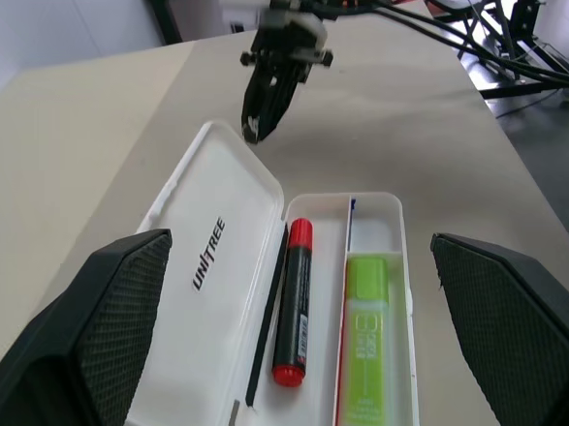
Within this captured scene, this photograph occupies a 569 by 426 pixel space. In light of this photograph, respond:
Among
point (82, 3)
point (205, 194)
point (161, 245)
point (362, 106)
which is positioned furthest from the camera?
point (82, 3)

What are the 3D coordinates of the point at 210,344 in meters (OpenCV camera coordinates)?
(-0.038, 0.068, 0.196)

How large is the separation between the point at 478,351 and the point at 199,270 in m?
0.156

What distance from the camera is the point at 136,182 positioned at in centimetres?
39.1

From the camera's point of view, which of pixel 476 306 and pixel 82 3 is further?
pixel 82 3

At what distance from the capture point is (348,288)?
23.9cm

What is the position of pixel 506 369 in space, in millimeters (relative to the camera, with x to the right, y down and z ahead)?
(41, 29, 71)

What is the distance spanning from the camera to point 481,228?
10.76 inches

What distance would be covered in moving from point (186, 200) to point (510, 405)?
18.2 centimetres

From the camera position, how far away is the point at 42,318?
0.061m

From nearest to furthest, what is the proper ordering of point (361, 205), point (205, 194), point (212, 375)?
1. point (212, 375)
2. point (205, 194)
3. point (361, 205)

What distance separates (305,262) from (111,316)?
0.195 metres

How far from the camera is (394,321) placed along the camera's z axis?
0.227 m

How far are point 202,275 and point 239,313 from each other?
0.111ft

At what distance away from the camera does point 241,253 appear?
0.805 ft

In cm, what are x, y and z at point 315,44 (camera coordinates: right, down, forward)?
(2.6, -14.4, 32.6)

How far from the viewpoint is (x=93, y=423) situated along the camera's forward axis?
62 mm

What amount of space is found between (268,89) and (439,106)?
17.9cm

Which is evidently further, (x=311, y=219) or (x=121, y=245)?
(x=311, y=219)

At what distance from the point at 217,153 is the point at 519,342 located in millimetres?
214

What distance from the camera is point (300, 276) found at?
0.245 meters

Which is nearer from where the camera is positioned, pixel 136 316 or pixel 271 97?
pixel 136 316

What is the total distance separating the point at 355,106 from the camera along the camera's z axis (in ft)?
1.364
